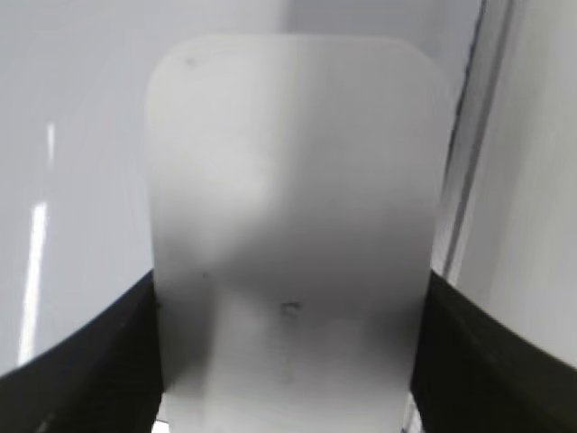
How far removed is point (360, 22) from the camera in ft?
0.680

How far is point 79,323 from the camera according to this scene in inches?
9.67

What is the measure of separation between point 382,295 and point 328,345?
0.018m

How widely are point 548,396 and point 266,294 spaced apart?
59 millimetres

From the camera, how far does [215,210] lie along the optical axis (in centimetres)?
10.1

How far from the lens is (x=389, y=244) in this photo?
104 millimetres

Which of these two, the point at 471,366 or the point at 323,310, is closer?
the point at 471,366

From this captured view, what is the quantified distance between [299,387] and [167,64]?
0.083m

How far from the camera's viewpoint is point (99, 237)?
0.236 m

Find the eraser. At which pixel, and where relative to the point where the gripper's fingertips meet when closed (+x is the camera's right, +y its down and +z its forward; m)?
[288,226], offset (0.001, -0.019, -0.020)

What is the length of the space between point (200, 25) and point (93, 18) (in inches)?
2.11

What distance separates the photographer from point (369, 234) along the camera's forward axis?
10.3cm

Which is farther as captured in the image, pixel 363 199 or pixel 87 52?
pixel 87 52

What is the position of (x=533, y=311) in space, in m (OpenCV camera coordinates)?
(0.125, 0.058, 0.230)

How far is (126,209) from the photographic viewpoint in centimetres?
23.2

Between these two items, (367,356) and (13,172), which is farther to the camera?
(13,172)

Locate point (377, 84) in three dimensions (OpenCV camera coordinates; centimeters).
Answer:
(1.8, -2.5, 9.5)

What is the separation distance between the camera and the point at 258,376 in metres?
0.110
